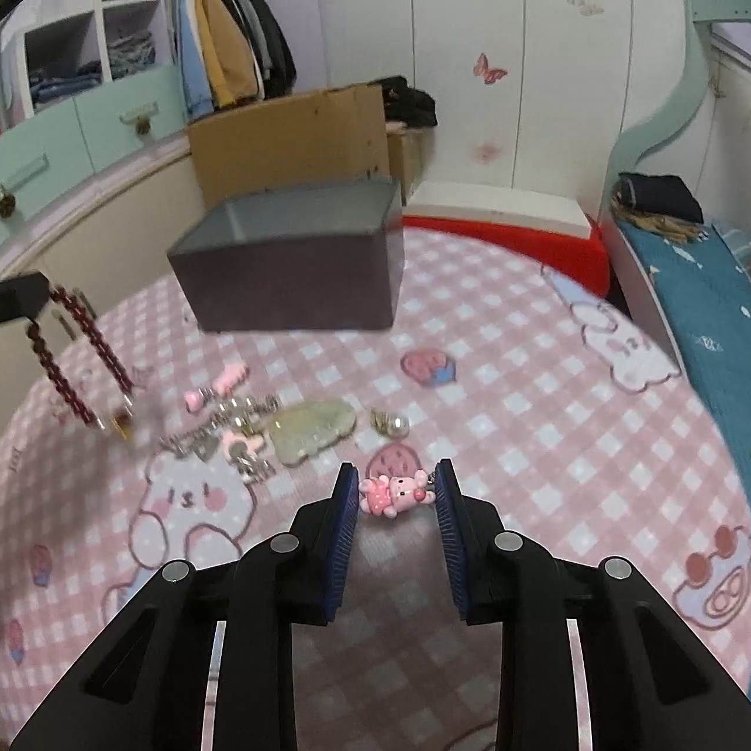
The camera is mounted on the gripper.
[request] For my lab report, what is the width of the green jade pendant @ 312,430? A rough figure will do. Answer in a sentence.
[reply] My estimate is 4 cm.
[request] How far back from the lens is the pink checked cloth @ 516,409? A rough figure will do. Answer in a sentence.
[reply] I'd estimate 18 cm.
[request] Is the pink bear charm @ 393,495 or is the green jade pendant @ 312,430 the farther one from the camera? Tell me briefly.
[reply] Farther: the green jade pendant
